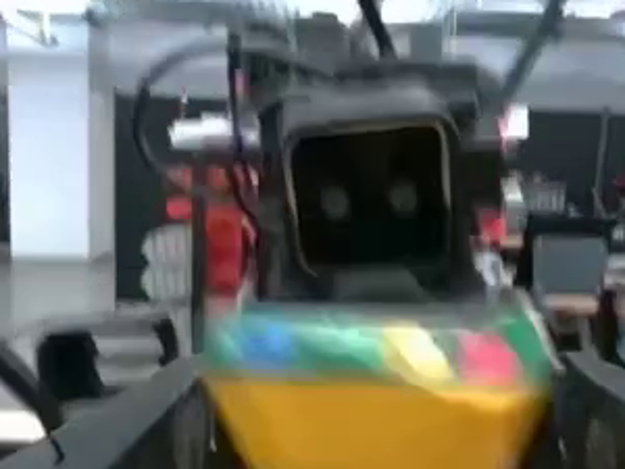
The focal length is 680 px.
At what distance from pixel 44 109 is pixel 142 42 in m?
0.865

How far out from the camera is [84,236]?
16.517 ft

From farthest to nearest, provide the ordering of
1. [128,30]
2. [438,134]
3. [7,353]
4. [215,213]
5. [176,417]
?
1. [128,30]
2. [215,213]
3. [7,353]
4. [438,134]
5. [176,417]

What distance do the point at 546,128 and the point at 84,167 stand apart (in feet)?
10.707

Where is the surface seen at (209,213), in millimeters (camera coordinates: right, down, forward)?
(-384, -75, 2518)

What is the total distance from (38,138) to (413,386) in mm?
5306

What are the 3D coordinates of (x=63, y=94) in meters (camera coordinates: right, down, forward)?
(-1.811, -1.011, 4.941)

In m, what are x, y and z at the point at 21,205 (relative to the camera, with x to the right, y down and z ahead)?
(-2.144, -0.212, 4.977)

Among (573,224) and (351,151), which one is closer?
(351,151)

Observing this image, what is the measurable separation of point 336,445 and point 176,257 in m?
2.560

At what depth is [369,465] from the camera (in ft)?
0.325

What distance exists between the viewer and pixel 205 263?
249.6 centimetres

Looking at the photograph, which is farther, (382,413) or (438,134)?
(438,134)

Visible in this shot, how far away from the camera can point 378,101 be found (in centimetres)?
17.2

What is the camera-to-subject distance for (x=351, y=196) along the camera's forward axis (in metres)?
0.180

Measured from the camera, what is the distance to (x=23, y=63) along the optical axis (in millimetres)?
4894

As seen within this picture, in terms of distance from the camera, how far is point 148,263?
2.649 metres

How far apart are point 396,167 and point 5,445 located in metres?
0.608

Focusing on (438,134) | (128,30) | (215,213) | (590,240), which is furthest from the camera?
(128,30)

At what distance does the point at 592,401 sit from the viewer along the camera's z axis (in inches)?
3.66

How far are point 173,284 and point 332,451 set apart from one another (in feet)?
8.420

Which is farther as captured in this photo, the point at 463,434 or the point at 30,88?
the point at 30,88

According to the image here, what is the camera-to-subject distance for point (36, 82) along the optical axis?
4.915 m
